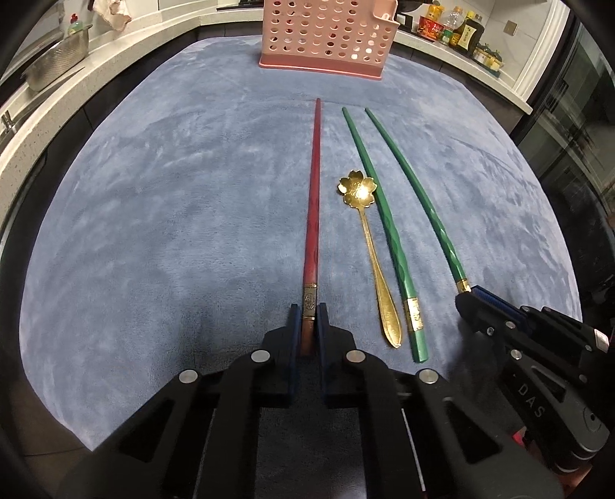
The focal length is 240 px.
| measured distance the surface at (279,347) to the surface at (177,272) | 8 cm |
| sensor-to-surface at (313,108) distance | 21 cm |
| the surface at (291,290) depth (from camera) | 13 cm |
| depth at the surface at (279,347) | 9 cm |
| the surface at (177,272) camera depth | 12 cm |
